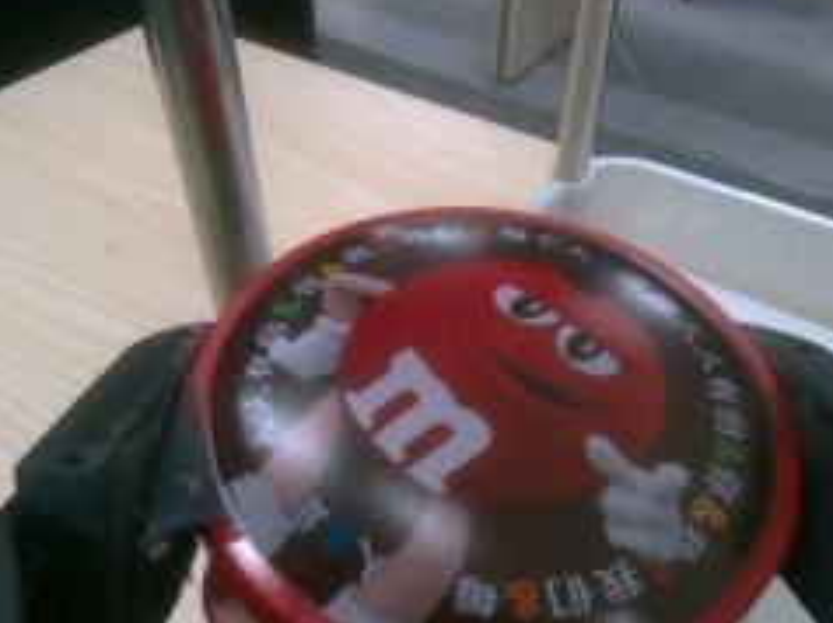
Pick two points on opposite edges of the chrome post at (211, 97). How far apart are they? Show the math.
Real span: about 1.2 cm
Edges: (165, 106), (244, 92)
Apparent span = sqrt((244 - 165)^2 + (106 - 92)^2) = 80 px
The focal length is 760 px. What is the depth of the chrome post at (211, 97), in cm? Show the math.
Distance from the camera = focal length * real span / apparent span = 760 * 1.2 / 80 = 11.4 cm
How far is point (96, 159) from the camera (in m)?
0.422
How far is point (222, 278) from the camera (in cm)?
13.2
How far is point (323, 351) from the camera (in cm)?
8.5
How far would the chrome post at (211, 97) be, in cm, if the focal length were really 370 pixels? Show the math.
Distance from the camera = focal length * real span / apparent span = 370 * 1.2 / 80 = 5.5 cm
